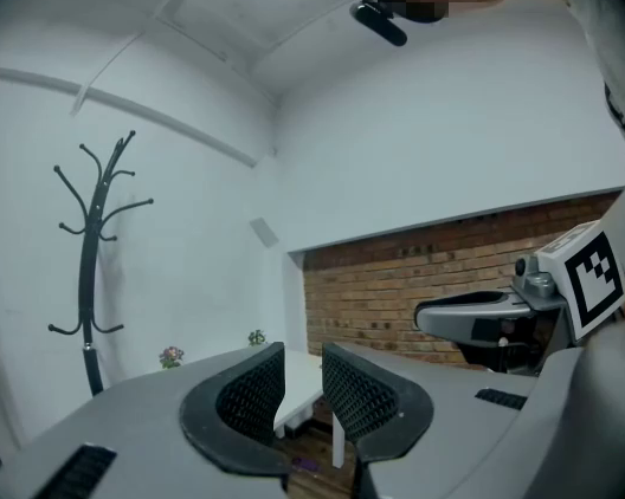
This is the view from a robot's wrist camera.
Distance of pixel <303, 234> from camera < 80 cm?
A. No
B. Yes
A
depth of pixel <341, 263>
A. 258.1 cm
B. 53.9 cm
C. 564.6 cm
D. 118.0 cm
D
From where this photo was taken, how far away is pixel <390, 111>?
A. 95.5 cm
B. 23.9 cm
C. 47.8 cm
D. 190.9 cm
A
